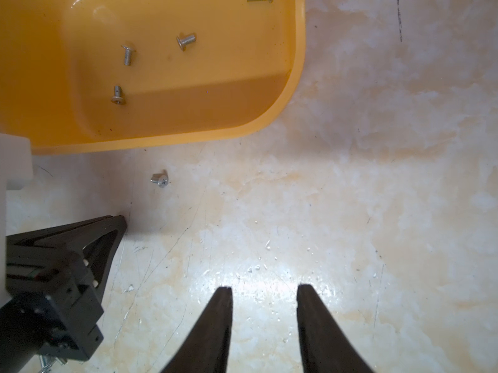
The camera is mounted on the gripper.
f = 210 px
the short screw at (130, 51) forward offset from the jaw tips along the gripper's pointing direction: 17.0cm.
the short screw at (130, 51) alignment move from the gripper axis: Left by 12.8cm and up by 10.5cm.
